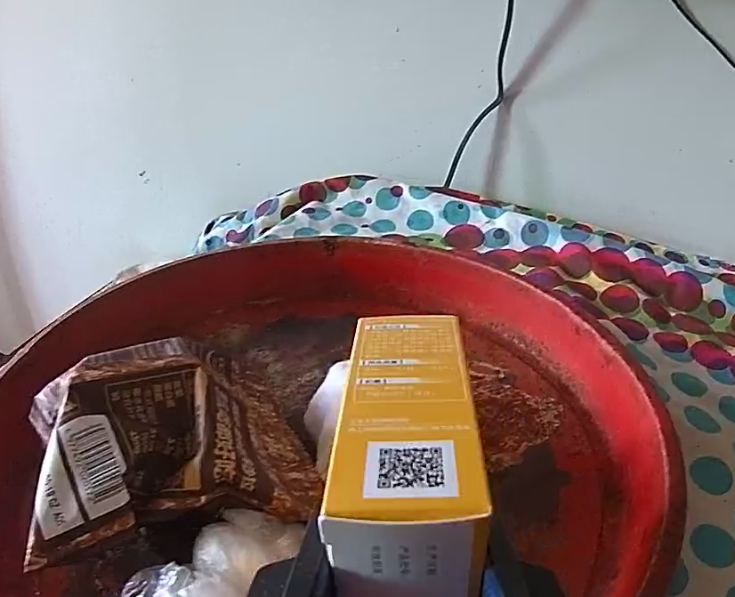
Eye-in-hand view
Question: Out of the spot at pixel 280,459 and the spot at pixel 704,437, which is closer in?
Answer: spot at pixel 280,459

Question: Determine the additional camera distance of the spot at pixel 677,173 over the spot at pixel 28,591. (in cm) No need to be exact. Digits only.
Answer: 27

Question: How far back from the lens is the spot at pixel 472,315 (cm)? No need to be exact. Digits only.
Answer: 34

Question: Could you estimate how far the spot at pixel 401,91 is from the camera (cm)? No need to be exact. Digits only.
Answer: 52

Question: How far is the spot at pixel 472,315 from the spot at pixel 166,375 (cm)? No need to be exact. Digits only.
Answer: 20

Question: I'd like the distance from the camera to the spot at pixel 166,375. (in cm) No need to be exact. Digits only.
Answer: 19

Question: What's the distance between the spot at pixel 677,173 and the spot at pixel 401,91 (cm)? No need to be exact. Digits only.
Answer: 27

